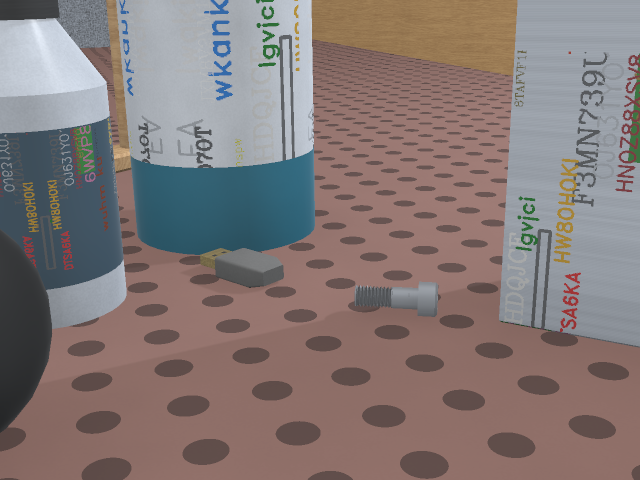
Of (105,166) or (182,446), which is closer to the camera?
(182,446)

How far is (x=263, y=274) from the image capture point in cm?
31.3

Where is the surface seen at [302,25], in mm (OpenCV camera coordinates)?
(-8, -95, 351)

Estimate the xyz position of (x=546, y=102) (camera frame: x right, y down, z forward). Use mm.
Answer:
(72, -44, 253)

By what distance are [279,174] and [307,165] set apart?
22mm

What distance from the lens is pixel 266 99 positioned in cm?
34.2

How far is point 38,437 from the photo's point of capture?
21.4 centimetres

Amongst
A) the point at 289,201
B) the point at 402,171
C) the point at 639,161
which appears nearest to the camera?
the point at 639,161

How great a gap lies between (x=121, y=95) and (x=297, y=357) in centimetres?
31.9

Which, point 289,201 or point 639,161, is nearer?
point 639,161

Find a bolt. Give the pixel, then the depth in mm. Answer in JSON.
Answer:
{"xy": [400, 297], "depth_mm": 285}

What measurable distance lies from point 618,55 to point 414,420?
124 millimetres

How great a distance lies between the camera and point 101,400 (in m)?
0.23

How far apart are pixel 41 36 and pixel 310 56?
0.438 ft

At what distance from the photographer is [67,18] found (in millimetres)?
3975

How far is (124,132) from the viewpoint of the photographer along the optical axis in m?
0.53

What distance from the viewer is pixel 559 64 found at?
24.7 centimetres

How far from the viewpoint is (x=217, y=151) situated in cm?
34.2
